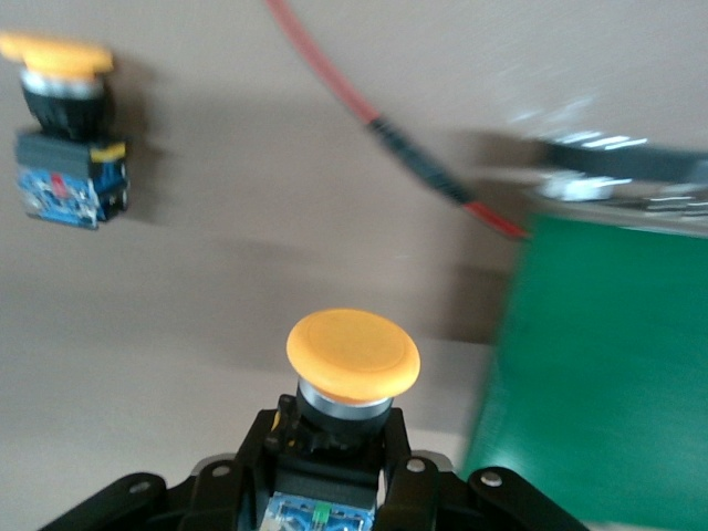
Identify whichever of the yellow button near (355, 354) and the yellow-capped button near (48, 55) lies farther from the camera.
The yellow-capped button.
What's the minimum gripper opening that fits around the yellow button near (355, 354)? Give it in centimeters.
4 centimeters.
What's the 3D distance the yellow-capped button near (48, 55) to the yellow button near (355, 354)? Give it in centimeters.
17 centimeters.
